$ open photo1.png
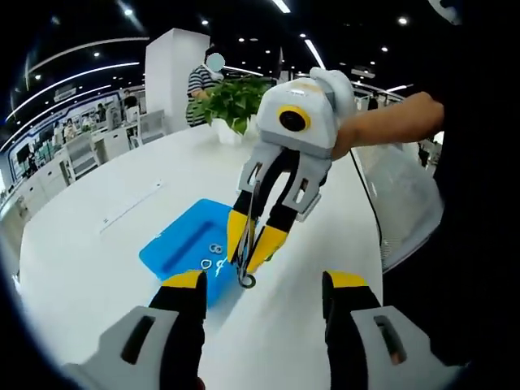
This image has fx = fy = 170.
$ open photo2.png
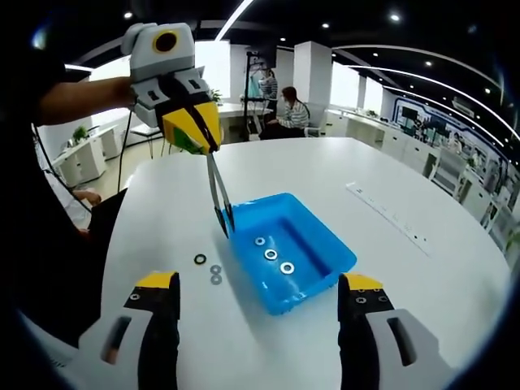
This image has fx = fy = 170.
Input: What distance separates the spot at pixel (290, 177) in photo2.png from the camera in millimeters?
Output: 455
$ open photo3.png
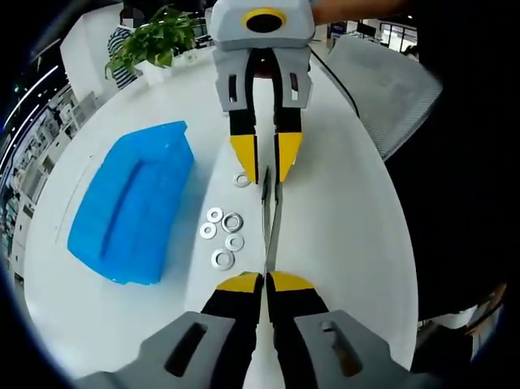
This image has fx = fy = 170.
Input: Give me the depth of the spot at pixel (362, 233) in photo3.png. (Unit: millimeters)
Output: 136
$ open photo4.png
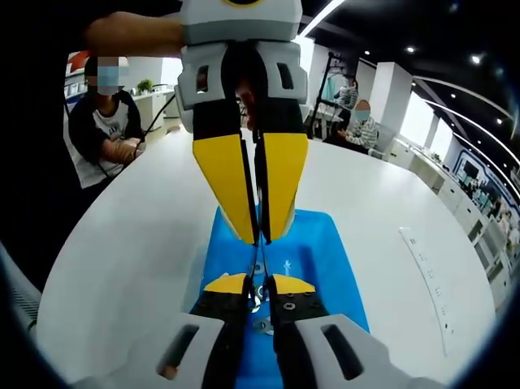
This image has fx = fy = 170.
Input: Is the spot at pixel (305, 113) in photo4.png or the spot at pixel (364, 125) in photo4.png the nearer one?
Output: spot at pixel (305, 113) in photo4.png
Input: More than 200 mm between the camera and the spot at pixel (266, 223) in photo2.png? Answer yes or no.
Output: yes
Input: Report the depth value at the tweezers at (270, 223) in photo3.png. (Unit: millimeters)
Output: 149
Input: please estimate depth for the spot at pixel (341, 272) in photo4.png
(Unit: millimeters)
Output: 134
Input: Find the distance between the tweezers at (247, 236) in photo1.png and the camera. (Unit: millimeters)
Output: 151
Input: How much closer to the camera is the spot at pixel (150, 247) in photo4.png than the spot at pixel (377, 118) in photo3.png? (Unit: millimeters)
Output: 52
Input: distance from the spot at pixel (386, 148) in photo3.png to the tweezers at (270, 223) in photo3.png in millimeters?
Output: 197
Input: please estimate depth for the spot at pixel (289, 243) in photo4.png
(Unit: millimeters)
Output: 199
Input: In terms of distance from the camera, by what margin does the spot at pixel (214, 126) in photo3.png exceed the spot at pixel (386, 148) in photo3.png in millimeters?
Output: 47
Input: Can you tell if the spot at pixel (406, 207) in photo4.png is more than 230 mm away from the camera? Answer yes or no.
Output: yes
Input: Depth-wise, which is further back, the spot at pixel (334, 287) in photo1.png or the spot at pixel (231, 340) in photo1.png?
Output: spot at pixel (231, 340) in photo1.png
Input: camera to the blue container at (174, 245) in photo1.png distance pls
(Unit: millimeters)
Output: 254
